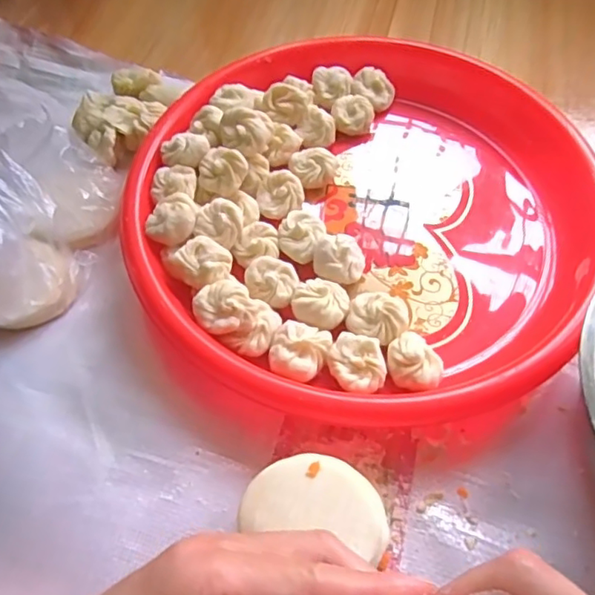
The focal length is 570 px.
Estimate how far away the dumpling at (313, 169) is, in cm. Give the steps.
Endpoints: (288, 166), (338, 166)
Real size ~ 3.5 cm
Apparent size = 338 - 288 = 50 px
Distance from the camera = focal length * real size / apparent size = 570 * 3.5 / 50 = 39.9 cm
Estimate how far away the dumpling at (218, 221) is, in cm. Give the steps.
Endpoints: (198, 213), (241, 232)
Real size ~ 2.9 cm
Apparent size = sqrt((241 - 198)**2 + (232 - 213)**2) = 47 px
Distance from the camera = focal length * real size / apparent size = 570 * 2.9 / 47 = 35.2 cm
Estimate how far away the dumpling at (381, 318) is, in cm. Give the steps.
Endpoints: (350, 304), (407, 329)
Real size ~ 3.7 cm
Apparent size = sqrt((407 - 350)**2 + (329 - 304)**2) = 62 px
Distance from the camera = focal length * real size / apparent size = 570 * 3.7 / 62 = 34.0 cm
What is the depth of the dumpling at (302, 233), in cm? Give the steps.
Endpoints: (311, 213), (288, 257)
Real size ~ 3.2 cm
Apparent size = sqrt((311 - 288)**2 + (257 - 213)**2) = 50 px
Distance from the camera = focal length * real size / apparent size = 570 * 3.2 / 50 = 36.5 cm
